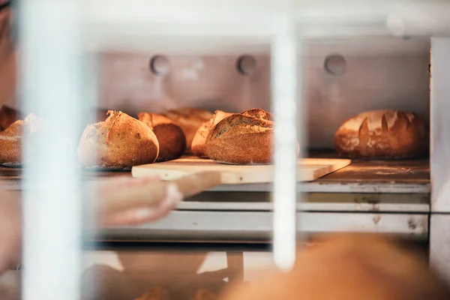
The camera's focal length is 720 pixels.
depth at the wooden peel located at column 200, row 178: 1.42 meters
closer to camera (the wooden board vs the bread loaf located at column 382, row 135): the wooden board
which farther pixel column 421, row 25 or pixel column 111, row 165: pixel column 111, row 165
